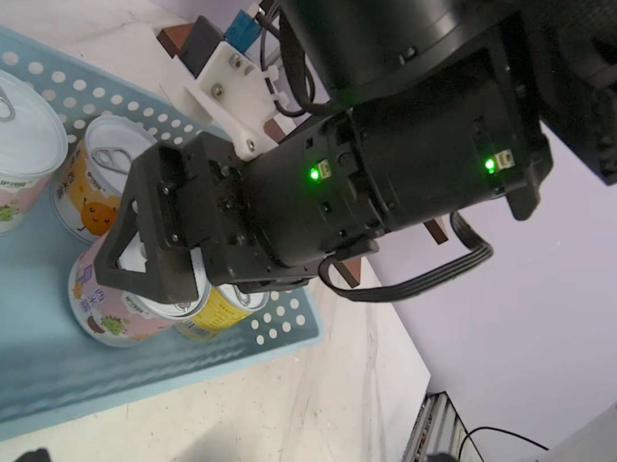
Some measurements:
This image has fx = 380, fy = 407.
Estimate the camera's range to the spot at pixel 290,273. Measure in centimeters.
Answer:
19.4 centimeters
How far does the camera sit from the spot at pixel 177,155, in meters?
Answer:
0.173 meters
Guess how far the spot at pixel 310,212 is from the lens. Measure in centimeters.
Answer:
16.7 centimeters
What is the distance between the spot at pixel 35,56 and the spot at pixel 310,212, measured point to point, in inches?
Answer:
7.8 inches
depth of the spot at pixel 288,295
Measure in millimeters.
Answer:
349 millimeters
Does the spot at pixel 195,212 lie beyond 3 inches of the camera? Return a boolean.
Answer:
true
